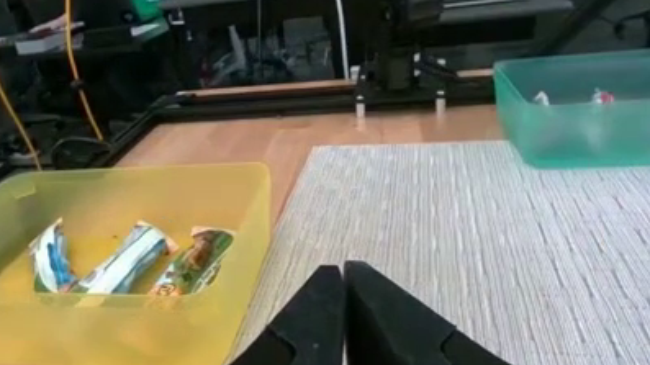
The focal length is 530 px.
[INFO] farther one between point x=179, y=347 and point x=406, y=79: point x=406, y=79
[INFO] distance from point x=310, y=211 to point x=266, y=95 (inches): 15
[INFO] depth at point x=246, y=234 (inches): 14
